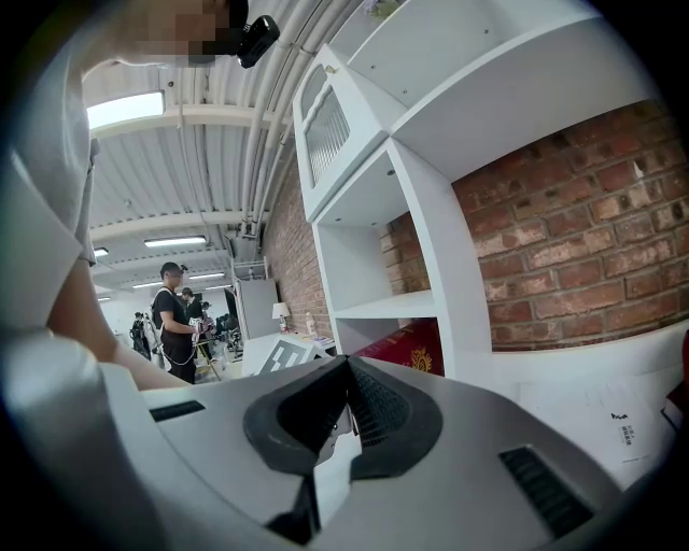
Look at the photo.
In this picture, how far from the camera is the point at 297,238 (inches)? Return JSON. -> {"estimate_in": 56.5}
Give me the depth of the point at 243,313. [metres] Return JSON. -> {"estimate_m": 1.932}
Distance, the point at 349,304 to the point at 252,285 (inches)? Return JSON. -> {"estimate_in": 83.8}
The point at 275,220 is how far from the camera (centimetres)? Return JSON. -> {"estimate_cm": 216.1}
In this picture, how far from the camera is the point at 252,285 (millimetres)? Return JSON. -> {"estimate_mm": 2076}
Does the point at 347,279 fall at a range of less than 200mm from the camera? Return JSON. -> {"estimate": false}
